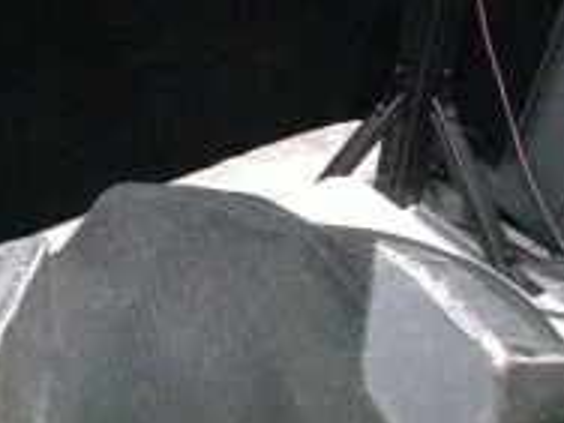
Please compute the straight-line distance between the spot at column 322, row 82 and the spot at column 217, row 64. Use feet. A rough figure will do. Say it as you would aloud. One foot.
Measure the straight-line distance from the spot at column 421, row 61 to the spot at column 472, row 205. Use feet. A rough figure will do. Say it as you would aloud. One foot.
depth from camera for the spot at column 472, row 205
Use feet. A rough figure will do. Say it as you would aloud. Five feet.
